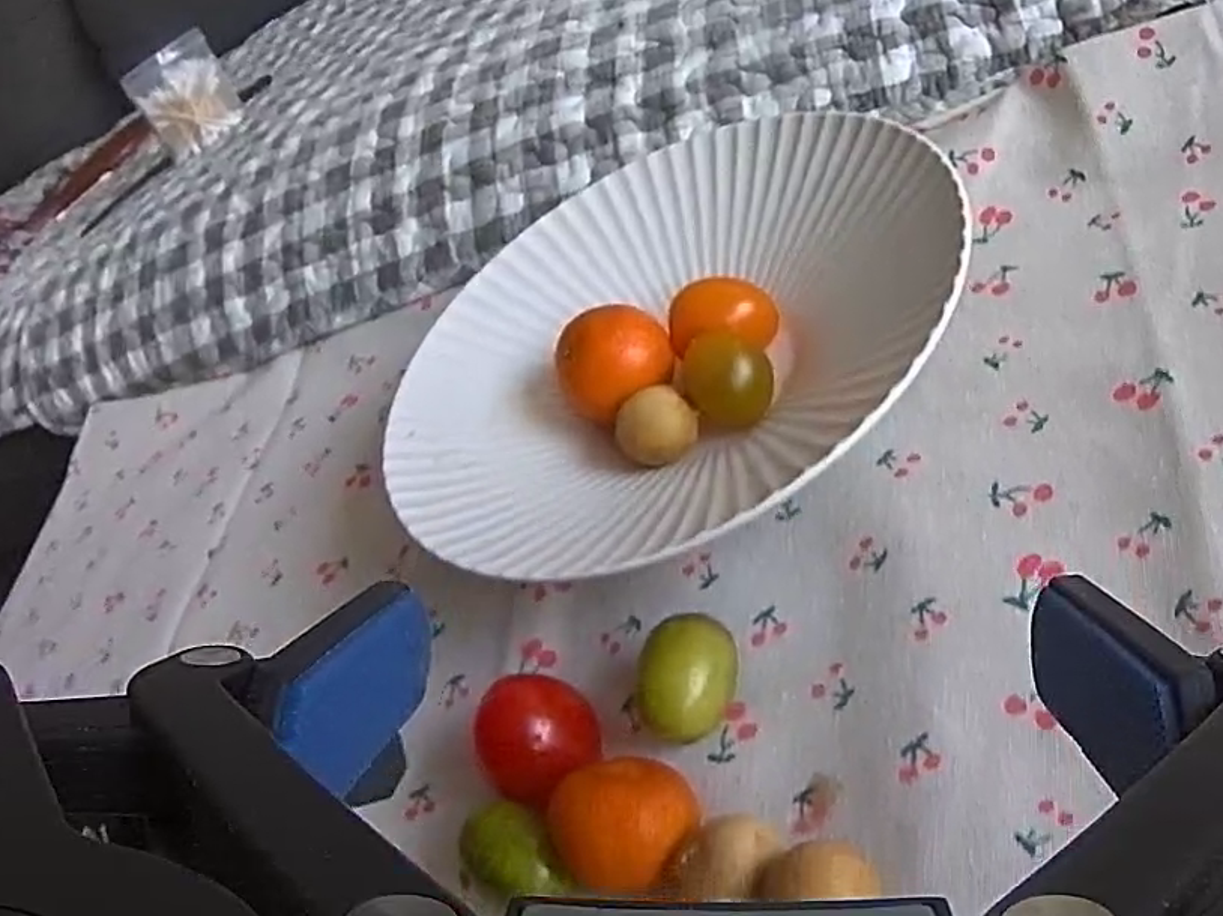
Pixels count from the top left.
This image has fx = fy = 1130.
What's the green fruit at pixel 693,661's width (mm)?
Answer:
26 mm
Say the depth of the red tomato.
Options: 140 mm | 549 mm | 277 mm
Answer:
277 mm
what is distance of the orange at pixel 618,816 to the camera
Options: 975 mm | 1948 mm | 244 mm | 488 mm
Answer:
244 mm
